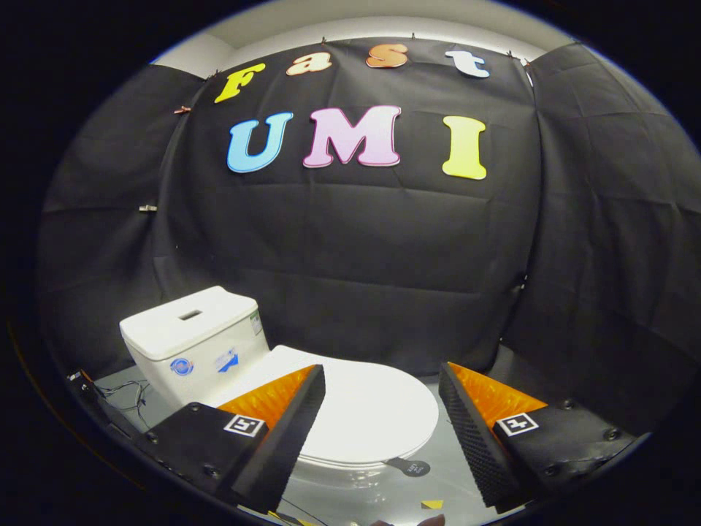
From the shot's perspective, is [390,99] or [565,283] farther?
[390,99]

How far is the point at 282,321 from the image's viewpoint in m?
1.069

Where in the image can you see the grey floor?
(453, 475)

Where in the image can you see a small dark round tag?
(413, 467)

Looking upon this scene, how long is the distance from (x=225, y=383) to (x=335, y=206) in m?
0.782

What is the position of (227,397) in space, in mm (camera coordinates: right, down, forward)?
(-342, 389, 448)

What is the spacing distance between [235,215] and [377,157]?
2.255 feet

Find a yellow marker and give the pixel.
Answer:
[431,504]

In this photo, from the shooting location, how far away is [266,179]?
912mm

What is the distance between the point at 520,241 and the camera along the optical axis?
0.745 m

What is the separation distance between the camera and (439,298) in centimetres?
87.4

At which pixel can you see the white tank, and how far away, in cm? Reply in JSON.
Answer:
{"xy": [193, 339], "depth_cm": 41.2}

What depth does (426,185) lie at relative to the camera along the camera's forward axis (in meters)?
0.780

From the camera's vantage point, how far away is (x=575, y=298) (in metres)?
0.507

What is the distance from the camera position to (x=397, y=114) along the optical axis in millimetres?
736

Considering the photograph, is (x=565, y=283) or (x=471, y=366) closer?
(x=565, y=283)

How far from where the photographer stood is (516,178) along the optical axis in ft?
2.242

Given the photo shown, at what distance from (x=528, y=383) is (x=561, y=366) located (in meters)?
0.217

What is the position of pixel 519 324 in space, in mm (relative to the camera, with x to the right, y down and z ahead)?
(717, 306, 788)

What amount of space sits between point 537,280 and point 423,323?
522 millimetres

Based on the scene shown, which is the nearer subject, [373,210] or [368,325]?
[373,210]
